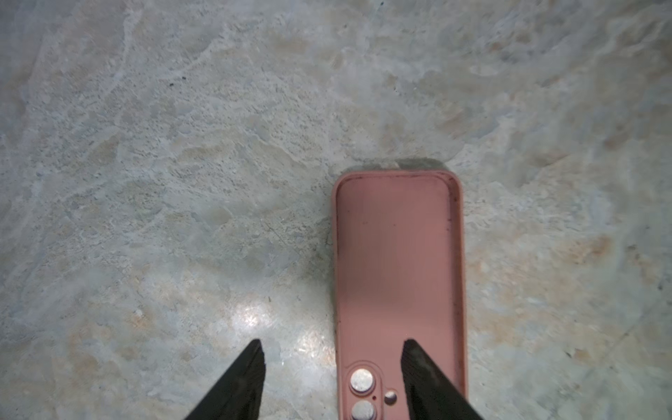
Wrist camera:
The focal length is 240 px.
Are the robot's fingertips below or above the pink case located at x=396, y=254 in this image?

In the image, the robot's fingertips are below the pink case located at x=396, y=254.

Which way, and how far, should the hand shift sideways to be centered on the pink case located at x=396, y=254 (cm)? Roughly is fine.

4 centimetres to the right to line up with the pink case located at x=396, y=254.

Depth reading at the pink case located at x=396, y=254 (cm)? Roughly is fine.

Around 14 centimetres.

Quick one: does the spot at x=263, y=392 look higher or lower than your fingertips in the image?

In the image, the spot at x=263, y=392 appears lower than the fingertips.

